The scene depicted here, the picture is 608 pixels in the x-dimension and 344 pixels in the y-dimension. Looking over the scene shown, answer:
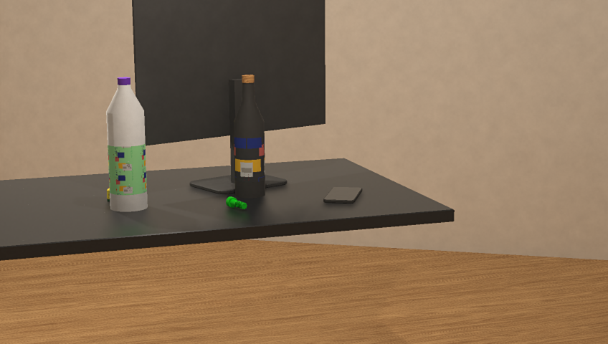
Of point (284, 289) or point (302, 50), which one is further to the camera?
point (284, 289)

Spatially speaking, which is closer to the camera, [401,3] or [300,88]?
[300,88]

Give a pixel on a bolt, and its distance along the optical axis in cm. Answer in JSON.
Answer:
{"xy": [235, 203], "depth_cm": 250.9}

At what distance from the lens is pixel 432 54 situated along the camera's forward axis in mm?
4831

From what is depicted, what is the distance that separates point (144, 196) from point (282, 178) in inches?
17.62

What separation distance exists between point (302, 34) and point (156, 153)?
252.1 cm

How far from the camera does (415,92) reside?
16.018ft

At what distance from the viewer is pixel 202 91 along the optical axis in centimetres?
269.3

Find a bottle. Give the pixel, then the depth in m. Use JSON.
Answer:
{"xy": [126, 150], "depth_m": 2.473}

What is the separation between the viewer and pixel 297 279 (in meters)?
4.543

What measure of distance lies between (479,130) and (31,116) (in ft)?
7.410

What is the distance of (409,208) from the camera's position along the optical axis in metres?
2.503

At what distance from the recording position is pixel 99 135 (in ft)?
17.478

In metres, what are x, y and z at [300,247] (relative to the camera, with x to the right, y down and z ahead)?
(-0.019, 0.360, 5.065)

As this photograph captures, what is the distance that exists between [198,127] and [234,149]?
127 millimetres

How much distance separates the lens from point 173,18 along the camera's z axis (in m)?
2.610

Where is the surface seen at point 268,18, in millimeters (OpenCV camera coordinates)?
(-93, -403, 2790)

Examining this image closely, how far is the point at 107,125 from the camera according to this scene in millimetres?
2483

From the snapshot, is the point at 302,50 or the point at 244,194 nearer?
the point at 244,194
